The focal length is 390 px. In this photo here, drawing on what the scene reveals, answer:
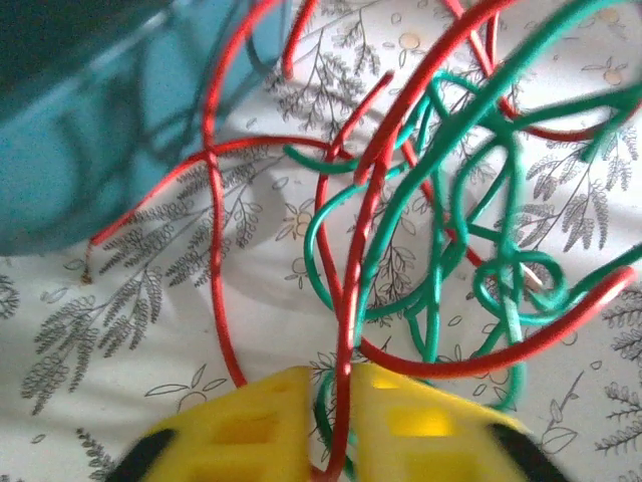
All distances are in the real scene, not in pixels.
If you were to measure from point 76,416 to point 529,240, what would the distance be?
15.2 cm

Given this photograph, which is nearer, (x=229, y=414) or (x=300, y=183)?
(x=229, y=414)

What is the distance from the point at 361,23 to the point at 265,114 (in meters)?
0.063

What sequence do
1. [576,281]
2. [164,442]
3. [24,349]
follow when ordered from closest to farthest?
1. [164,442]
2. [24,349]
3. [576,281]

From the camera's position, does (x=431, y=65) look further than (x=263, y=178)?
No

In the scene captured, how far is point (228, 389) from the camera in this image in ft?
0.370

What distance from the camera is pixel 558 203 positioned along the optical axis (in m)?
0.143

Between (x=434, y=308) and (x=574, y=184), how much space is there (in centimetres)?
8.1

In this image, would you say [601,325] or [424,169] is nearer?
[424,169]

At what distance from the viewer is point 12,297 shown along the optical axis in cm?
11.6

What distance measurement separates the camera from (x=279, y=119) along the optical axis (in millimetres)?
145

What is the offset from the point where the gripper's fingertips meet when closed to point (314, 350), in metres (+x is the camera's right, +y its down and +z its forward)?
(-0.005, -0.001, 0.025)

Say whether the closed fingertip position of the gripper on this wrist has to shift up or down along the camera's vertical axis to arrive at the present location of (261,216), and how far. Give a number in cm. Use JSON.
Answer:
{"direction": "up", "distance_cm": 4.3}

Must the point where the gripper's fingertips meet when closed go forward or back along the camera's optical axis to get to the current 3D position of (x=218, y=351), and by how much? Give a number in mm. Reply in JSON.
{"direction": "forward", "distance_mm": 22}

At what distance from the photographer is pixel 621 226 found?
0.142 meters

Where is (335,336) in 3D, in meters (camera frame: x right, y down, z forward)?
(0.003, 0.029, 0.121)

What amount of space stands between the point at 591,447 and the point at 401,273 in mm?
76

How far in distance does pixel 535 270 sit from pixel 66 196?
141 mm

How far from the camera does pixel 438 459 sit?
5.9cm

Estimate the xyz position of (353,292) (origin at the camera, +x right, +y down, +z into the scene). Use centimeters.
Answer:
(0.6, 1.1, 8.5)

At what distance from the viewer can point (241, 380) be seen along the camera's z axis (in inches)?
4.45

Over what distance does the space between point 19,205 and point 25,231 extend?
0.016m

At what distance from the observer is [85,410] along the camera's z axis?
4.25 inches

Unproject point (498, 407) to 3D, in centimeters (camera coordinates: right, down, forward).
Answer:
(5.2, 5.0, 11.6)

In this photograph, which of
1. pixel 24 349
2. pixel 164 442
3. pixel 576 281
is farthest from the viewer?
pixel 576 281

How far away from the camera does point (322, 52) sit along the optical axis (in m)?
0.158

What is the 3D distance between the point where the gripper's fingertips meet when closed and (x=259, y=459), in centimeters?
3.8
